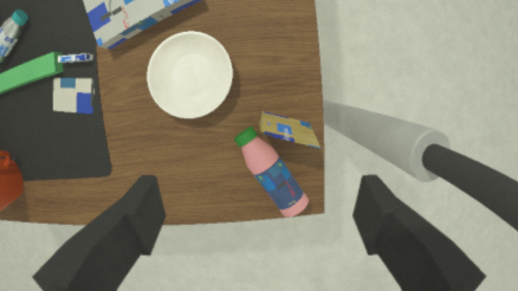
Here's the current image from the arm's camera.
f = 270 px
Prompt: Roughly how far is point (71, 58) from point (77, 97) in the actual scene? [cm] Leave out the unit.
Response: 6.4

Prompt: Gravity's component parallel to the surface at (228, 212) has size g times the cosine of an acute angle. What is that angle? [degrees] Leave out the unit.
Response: 90

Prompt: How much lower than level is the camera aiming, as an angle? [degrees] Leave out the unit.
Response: 77

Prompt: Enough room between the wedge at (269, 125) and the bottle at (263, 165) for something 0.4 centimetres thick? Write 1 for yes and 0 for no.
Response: 1

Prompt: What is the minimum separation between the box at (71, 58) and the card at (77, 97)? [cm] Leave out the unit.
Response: 2.5

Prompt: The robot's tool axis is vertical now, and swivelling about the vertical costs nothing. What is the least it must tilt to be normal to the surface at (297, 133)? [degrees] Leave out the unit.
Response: 77

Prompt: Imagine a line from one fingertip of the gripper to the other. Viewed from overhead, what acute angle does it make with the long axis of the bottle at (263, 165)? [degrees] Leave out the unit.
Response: 56

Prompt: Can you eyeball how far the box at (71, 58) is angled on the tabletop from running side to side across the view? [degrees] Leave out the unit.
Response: 4

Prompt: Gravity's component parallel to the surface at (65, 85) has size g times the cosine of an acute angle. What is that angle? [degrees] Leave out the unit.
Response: 90

